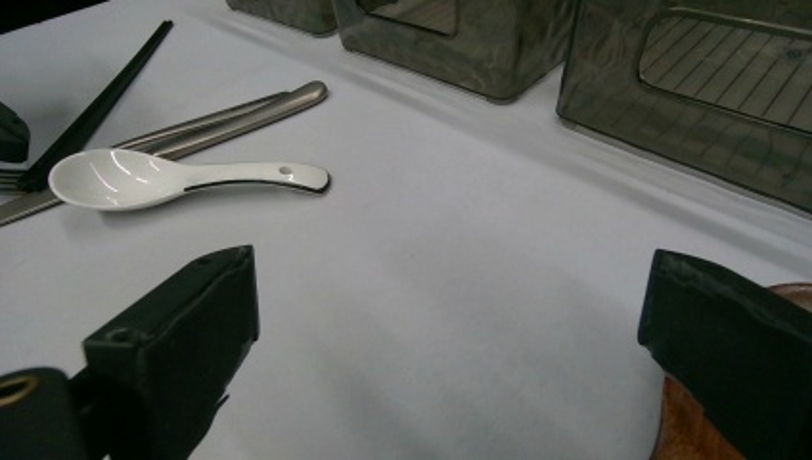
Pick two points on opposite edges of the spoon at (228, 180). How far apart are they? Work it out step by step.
True span ≈ 13.2 cm
Opposite edges: (50, 180), (328, 180)
Span in pixels = 328 - 50 = 278 px
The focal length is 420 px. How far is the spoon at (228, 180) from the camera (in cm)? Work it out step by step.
Depth = focal length × true span / span in pixels = 420 × 13.2 / 278 = 19.9 cm
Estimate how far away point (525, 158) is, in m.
0.201
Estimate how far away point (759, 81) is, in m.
0.218
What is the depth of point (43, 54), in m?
0.368
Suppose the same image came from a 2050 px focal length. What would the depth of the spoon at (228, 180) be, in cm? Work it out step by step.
Depth = focal length × true span / span in pixels = 2050 × 13.2 / 278 = 97.3 cm
